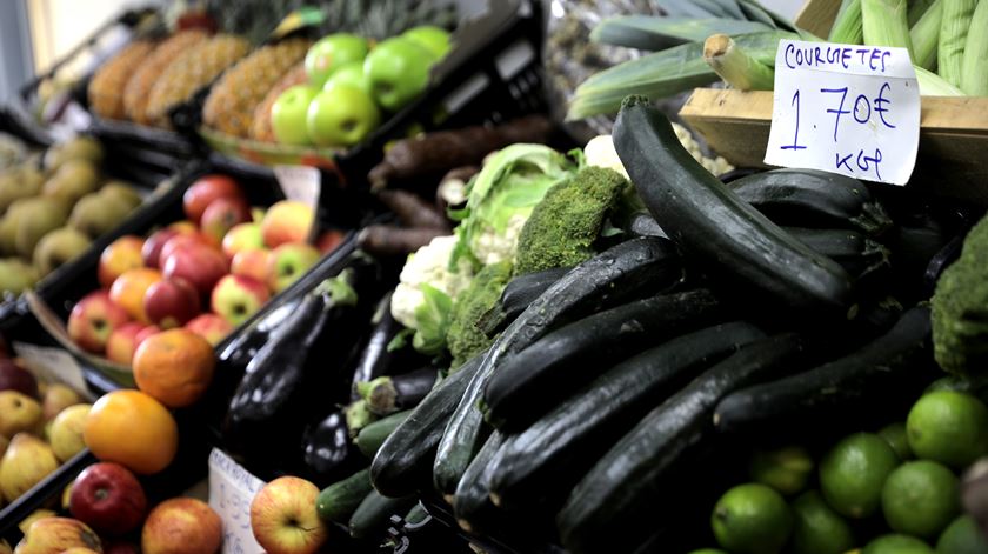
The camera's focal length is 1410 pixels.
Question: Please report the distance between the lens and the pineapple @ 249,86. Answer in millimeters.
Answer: 1933 millimetres.

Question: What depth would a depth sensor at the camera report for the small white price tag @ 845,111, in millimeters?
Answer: 988 millimetres.

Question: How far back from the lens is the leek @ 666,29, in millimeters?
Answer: 1220 millimetres.

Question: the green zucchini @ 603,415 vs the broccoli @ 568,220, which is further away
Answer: The broccoli.

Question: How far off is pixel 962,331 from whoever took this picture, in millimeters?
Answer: 824 millimetres.

